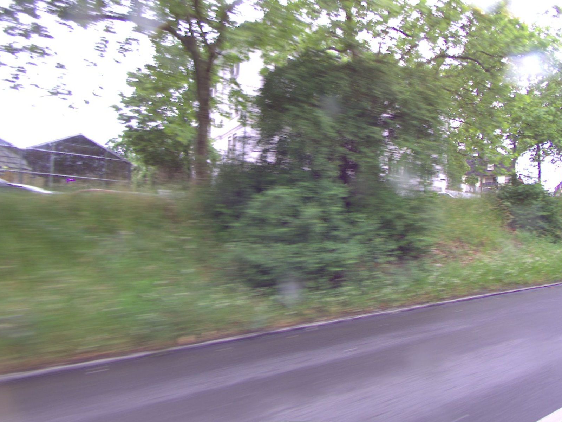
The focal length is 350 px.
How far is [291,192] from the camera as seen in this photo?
685 cm

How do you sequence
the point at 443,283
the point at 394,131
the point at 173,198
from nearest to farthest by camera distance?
the point at 443,283 → the point at 394,131 → the point at 173,198

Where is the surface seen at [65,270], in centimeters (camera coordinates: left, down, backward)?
(333, 89, -553)

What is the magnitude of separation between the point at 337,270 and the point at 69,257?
4.80 metres

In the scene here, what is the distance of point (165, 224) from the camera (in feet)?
26.2

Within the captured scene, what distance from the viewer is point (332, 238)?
7310 mm

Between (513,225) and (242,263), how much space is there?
1341cm

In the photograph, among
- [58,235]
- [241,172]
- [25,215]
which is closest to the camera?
[58,235]

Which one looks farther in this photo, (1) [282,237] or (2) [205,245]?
(2) [205,245]

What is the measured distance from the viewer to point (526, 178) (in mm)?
14492

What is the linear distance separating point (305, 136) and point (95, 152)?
2508 cm

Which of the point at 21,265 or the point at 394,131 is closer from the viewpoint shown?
the point at 21,265

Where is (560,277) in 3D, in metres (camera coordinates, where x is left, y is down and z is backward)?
(-7.98, 1.83, -9.48)

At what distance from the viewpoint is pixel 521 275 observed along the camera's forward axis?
889 cm

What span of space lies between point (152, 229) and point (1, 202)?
2.70 meters

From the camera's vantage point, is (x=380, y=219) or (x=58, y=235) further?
(x=380, y=219)

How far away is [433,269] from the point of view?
7653 mm

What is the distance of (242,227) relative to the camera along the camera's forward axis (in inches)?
272

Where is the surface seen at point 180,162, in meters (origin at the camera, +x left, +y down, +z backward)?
(6.65, -3.11, -23.37)

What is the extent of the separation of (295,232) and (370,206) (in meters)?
1.76

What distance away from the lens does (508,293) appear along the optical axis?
8279 millimetres

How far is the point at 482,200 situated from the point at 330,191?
12.1 metres

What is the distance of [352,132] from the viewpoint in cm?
799
